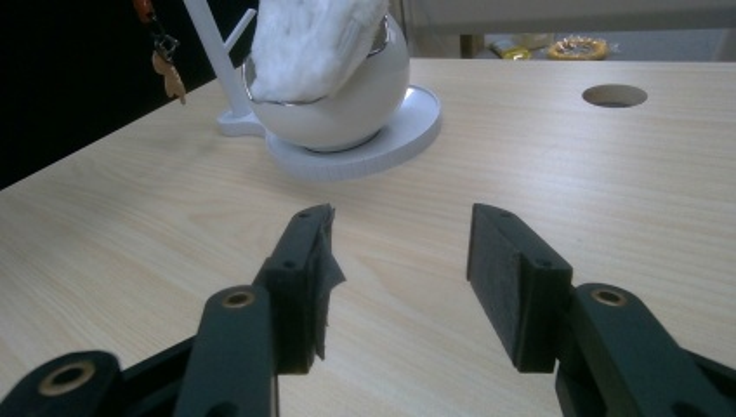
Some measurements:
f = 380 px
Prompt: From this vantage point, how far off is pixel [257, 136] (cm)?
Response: About 40.2 cm from the camera.

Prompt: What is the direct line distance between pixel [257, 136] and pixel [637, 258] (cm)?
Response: The distance is about 34.6 cm.

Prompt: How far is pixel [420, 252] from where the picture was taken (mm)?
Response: About 233 mm from the camera.

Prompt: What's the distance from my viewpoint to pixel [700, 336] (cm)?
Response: That's 16.6 cm.

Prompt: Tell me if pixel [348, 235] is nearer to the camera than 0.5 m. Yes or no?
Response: Yes

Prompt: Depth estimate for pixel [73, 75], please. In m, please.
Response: Maybe 0.518 m.

